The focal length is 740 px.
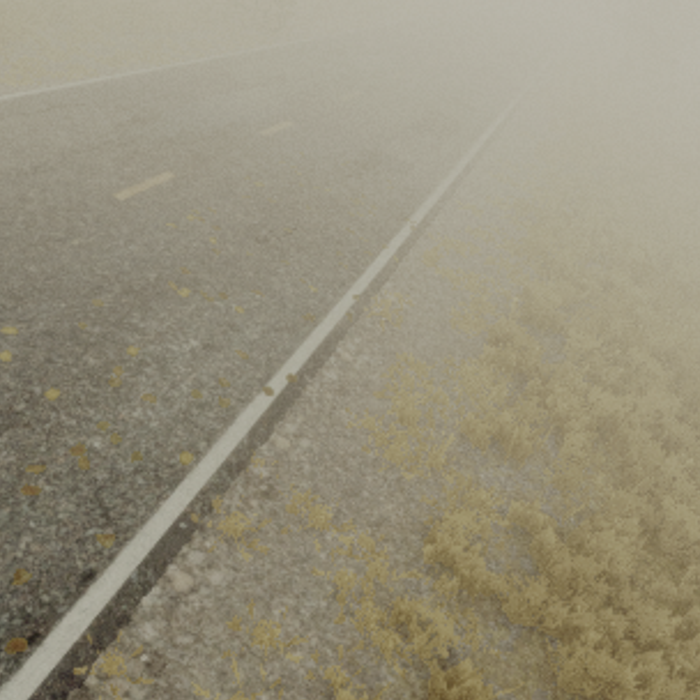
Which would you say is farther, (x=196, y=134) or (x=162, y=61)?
(x=162, y=61)

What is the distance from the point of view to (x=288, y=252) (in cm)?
1085

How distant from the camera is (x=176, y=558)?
239 inches

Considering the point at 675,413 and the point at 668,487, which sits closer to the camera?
the point at 668,487

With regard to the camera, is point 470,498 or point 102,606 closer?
point 102,606

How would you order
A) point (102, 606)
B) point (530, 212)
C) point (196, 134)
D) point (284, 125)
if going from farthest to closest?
point (530, 212) → point (284, 125) → point (196, 134) → point (102, 606)

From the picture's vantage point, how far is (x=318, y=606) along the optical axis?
619cm

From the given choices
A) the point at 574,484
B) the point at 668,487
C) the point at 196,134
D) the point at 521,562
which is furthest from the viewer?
the point at 196,134

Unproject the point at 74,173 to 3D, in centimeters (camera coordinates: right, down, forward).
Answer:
(-408, -263, 1067)

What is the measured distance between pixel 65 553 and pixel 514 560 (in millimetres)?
4182

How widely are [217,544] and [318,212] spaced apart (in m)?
7.27

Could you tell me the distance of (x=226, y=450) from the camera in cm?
712

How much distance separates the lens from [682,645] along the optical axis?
7.44m

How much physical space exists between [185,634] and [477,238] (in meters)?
10.5

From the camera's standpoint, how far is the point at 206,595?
5932 millimetres

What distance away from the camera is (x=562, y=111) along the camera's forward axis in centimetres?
2886

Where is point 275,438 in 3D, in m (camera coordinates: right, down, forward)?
(-0.78, 0.89, 7.65)

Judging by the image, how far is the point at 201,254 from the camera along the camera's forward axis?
989 centimetres

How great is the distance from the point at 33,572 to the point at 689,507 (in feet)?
23.3

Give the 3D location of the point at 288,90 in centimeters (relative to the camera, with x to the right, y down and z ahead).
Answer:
(-155, -657, 1817)

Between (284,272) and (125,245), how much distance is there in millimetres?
2187

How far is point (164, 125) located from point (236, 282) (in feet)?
17.9
